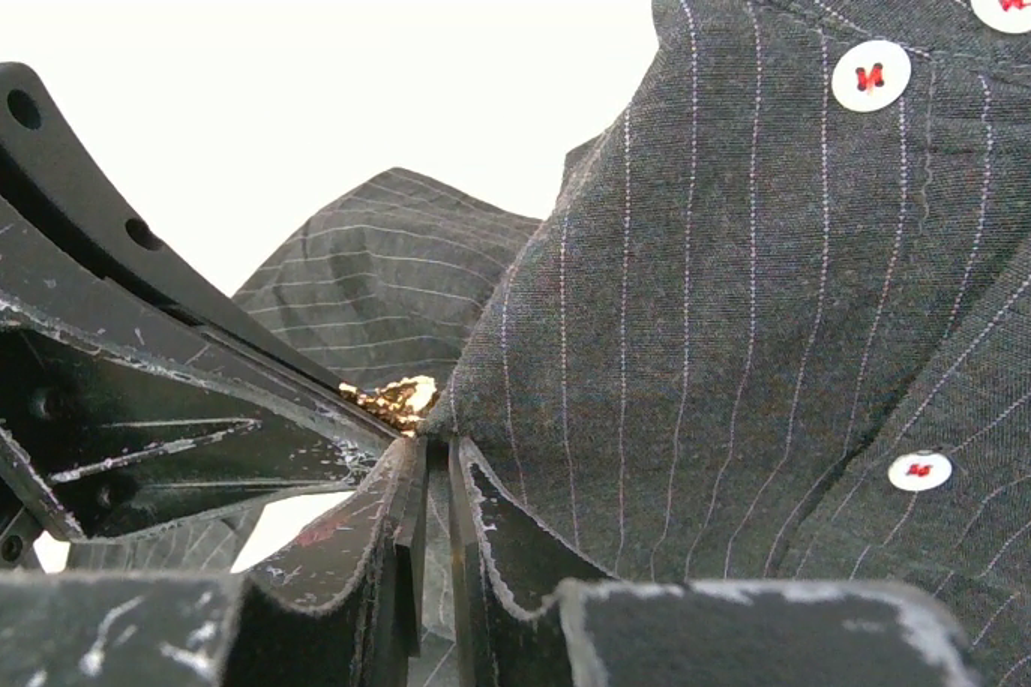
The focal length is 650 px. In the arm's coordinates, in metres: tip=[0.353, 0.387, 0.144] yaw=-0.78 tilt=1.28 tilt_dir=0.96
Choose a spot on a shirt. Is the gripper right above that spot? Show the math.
Shirt: at (746, 300)
Going straight down, the gripper lands at: (587, 516)
Error right in the image ≈ 0.069 m
Error up in the image ≈ 0.029 m
Image right, in the arm's axes = (cos(yaw), sin(yaw)) = (cos(-0.78), sin(-0.78)) = (0.711, -0.703)
Image up, in the arm's axes = (-sin(yaw), cos(yaw)) = (0.703, 0.711)
Move = error right · image right + error up · image up = 0.069 · (0.711, -0.703) + 0.029 · (0.703, 0.711) = (0.069, -0.028) m
Target = tip + move = (0.353, 0.387) + (0.069, -0.028) = (0.422, 0.359) m
Length of the move = √(0.069² + (-0.028)²) = 0.074 m
Lined up (within 0.02 m)? 0.074 ≥ 0.02, so no
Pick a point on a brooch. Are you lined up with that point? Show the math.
Brooch: at (396, 399)
Going straight down, the gripper lands at: (587, 516)
Error right in the image ≈ -0.016 m
Error up in the image ≈ 0.018 m
Image right, in the arm's axes = (cos(yaw), sin(yaw)) = (cos(-0.78), sin(-0.78)) = (0.711, -0.703)
Image up, in the arm's axes = (-sin(yaw), cos(yaw)) = (0.703, 0.711)
Move = error right · image right + error up · image up = -0.016 · (0.711, -0.703) + 0.018 · (0.703, 0.711) = (0.001, 0.024) m
Target = tip + move = (0.353, 0.387) + (0.001, 0.024) = (0.354, 0.411) m
Length of the move = √(0.001² + 0.024²) = 0.024 m
Lined up (within 0.02 m)? 0.024 ≥ 0.02, so no
